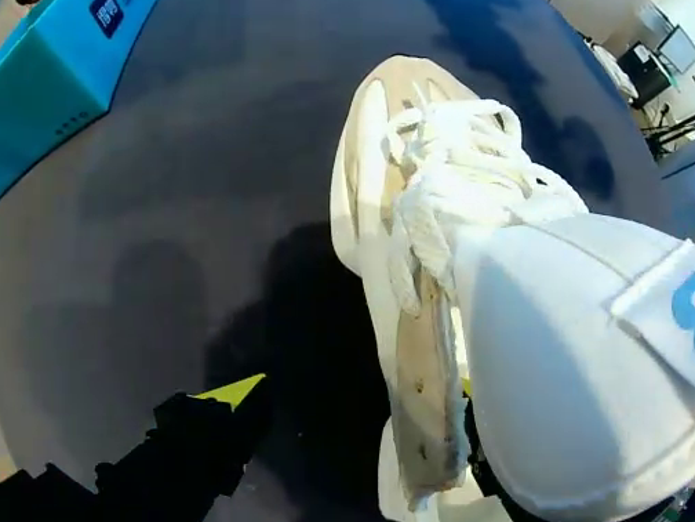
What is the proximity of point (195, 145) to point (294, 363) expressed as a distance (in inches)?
6.39

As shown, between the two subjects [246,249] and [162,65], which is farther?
[162,65]

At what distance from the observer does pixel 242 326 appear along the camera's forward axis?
0.16 metres

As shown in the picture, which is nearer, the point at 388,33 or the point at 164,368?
the point at 164,368

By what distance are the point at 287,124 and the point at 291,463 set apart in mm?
219

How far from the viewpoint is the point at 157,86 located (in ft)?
0.61

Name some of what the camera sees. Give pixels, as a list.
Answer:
- raised tongue (583, 358)

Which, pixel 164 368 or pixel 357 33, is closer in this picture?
pixel 164 368

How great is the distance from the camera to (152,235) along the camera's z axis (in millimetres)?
165

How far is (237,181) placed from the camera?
0.17 metres

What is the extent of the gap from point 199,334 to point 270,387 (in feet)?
0.17

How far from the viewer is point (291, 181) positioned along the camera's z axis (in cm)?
17.5

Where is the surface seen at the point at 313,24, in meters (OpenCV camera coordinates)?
(-0.034, -0.219, 0.203)

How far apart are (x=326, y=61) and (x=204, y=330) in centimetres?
21.5

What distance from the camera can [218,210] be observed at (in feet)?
0.56

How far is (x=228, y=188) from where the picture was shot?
0.17 m

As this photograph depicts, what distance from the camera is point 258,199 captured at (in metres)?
0.17

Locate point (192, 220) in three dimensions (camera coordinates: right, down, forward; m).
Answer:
(-0.100, -0.026, 0.167)
